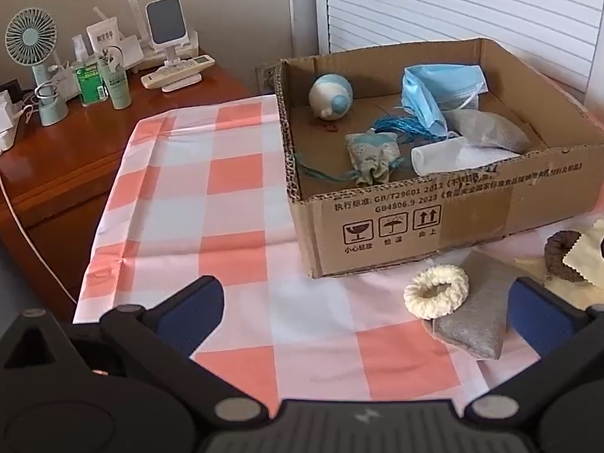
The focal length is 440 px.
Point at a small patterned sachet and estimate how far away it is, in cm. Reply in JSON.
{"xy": [375, 161], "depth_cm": 36.2}
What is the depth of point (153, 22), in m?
0.664
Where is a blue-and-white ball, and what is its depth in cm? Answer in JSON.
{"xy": [332, 97], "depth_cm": 43.4}
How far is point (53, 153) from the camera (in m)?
0.561
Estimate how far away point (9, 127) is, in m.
0.566
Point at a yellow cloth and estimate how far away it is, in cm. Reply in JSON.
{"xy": [601, 282], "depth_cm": 27.7}
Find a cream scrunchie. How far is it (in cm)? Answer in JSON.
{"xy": [436, 291], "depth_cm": 28.7}
